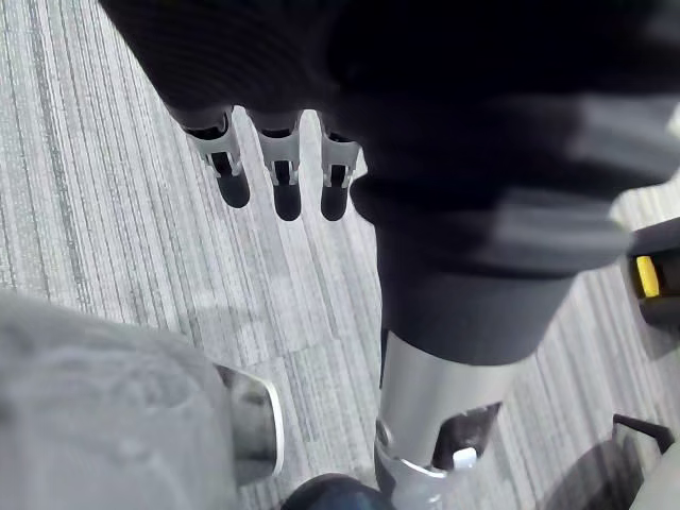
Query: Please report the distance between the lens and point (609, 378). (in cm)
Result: 78.2 cm
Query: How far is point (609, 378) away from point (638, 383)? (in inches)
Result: 5.7 in
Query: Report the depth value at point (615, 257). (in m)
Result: 0.059 m
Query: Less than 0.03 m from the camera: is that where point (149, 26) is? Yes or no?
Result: no
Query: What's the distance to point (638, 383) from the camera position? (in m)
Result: 0.843 m
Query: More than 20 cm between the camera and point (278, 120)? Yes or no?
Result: no
